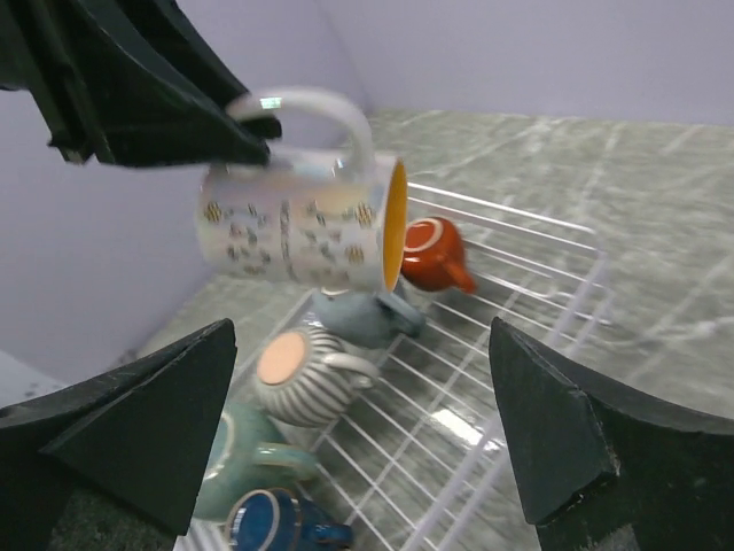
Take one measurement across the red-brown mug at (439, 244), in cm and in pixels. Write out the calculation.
Physical size ≈ 8.0 cm
Endpoints: (438, 290), (441, 217)
Size in the image = sqrt((441 - 438)^2 + (290 - 217)^2) = 73 px
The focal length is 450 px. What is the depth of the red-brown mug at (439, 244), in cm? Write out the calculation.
Depth = focal length * physical size / size in the image = 450 * 8.0 / 73 = 49.3 cm
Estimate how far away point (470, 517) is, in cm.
39.1
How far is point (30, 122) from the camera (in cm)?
64.7
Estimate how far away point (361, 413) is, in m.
0.512
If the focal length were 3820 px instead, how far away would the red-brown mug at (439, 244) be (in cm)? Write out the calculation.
Depth = focal length * physical size / size in the image = 3820 * 8.0 / 73 = 418.6 cm
